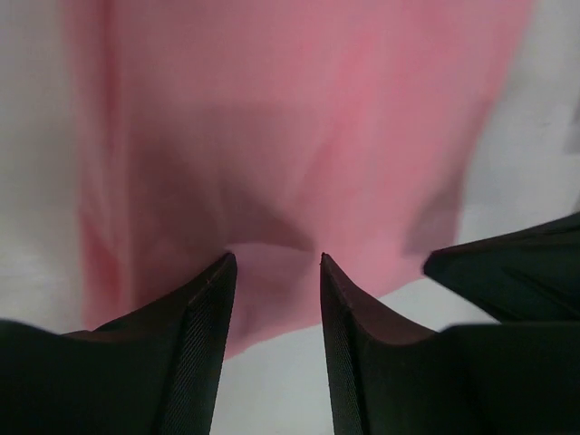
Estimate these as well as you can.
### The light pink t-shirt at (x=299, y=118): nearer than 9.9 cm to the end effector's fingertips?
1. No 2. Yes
2. Yes

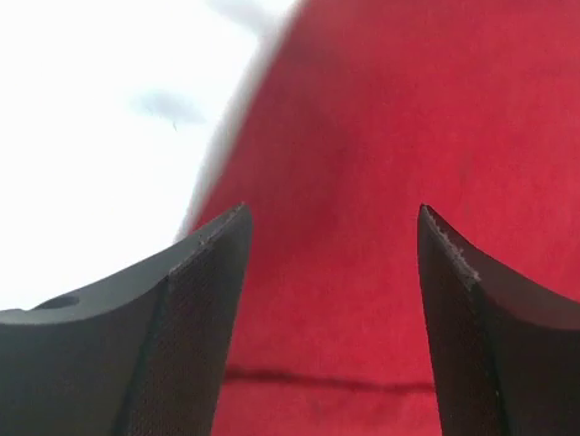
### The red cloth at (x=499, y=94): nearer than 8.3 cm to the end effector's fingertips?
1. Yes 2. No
2. No

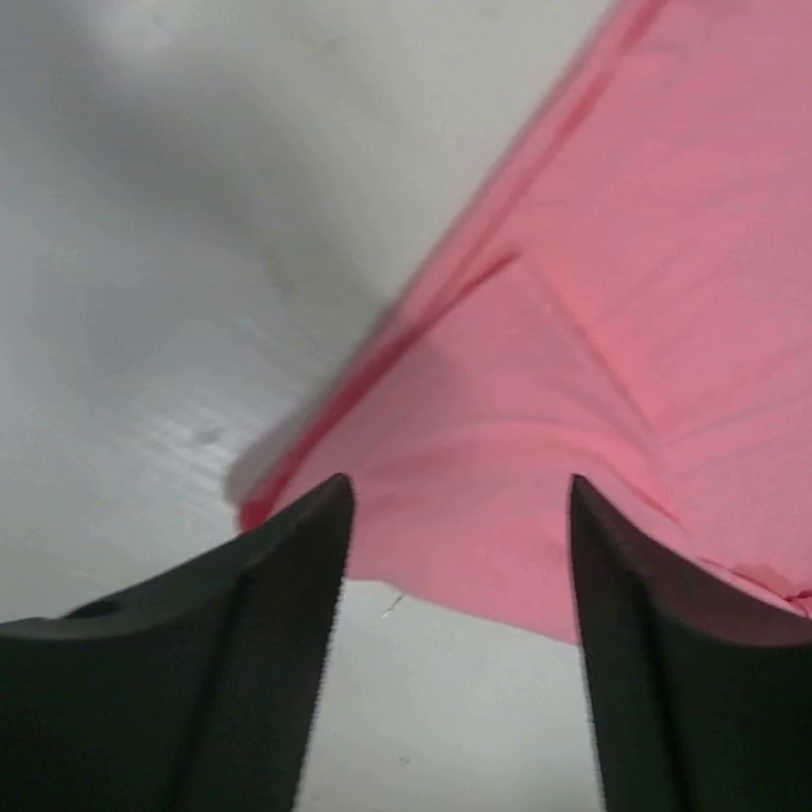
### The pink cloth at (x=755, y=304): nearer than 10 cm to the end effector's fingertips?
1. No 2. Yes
1. No

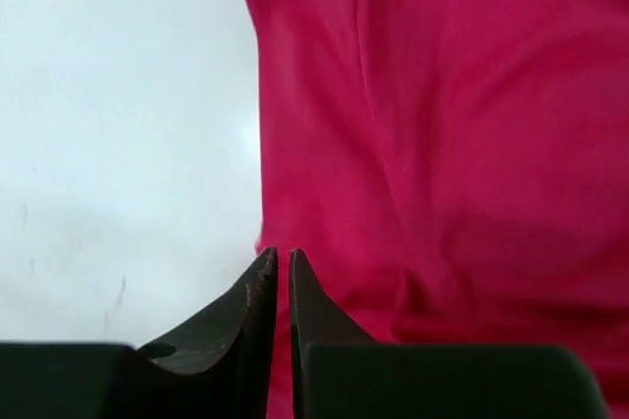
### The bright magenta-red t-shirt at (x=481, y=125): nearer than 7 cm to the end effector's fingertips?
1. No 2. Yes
1. No

